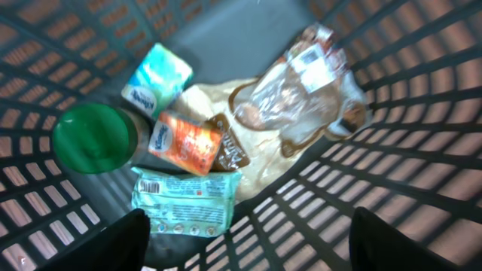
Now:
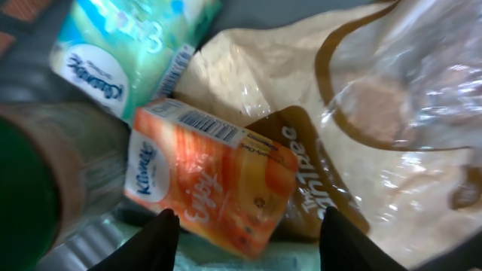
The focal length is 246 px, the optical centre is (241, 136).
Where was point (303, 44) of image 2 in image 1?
[226, 91]
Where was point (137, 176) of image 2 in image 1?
[156, 141]
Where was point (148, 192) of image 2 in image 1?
[160, 147]
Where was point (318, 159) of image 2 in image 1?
[230, 134]
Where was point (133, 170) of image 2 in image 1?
[154, 138]
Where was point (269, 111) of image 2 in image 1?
[212, 115]
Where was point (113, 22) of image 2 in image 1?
[153, 79]
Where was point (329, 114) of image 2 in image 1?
[233, 116]
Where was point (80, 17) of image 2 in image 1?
[139, 76]
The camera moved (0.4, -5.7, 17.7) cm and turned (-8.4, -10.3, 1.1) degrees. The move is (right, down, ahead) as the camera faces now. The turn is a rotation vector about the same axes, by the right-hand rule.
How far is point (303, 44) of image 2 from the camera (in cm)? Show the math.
Match in image 1: (226, 91)
Lens distortion: small
With the camera's turn undone = (226, 91) rotated by (8.4, 10.3, -1.1) degrees = (269, 52)
Shift in x = 269 − 303 = -34 px
Pixels from centre = 269 − 241 = 28 px
Depth = (focal length × move right − pixels from centre × move ahead) / shift = (246 × 0.4 − 28 × 17.7) / (-34) = (98.4 − 495.6) / (-34) = -397.2 / (-34) = 11.7 cm
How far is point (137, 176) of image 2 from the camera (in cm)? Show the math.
Match in image 1: (156, 141)
Lens distortion: small
With the camera's turn undone = (156, 141) rotated by (8.4, 10.3, -1.1) degrees = (202, 106)
Shift in y = 106 − 176 = -70 px
Pixels from centre = 106 − 136 = -30 px
Depth = (focal length × move down − pixels from centre × move ahead) / shift = (246 × (-5.7) − (-30) × 17.7) / (-70) = (-1402.2 − (-531)) / (-70) = -871.2 / (-70) = 12.4 cm
